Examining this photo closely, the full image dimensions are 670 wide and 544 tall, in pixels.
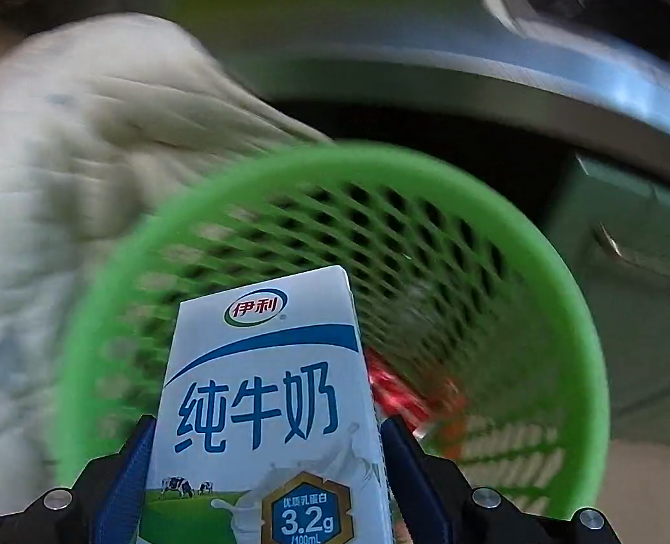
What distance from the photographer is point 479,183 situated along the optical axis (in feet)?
0.666

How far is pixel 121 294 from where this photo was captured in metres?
0.194

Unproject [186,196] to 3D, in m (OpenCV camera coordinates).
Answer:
(-0.085, -0.046, 0.217)

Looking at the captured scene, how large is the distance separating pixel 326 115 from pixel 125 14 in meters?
0.224

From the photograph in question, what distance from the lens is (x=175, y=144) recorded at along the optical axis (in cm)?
26.2

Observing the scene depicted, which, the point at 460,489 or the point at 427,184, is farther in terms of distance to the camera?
the point at 427,184

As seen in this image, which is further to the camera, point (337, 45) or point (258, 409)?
point (337, 45)

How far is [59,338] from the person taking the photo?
0.714ft

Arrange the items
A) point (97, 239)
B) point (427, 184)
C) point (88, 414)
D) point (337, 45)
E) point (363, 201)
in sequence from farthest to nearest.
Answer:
1. point (97, 239)
2. point (363, 201)
3. point (427, 184)
4. point (337, 45)
5. point (88, 414)

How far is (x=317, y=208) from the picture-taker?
0.816 ft

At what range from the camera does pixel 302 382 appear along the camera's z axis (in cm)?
10.2

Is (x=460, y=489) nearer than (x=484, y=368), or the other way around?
(x=460, y=489)

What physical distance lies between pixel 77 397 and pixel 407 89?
0.763 feet

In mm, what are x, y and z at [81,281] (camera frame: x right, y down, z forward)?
(-183, 2, 246)

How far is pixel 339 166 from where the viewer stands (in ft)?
0.737

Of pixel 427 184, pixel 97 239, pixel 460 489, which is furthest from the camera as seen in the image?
pixel 97 239

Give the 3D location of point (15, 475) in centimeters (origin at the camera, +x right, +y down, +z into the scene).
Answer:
(-20.2, 12.7, 16.6)

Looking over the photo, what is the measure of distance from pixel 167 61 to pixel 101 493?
0.733 ft

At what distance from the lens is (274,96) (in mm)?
213

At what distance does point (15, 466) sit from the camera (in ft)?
0.547

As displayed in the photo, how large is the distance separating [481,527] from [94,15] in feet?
1.728

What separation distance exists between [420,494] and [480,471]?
183 mm

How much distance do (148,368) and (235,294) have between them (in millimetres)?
127
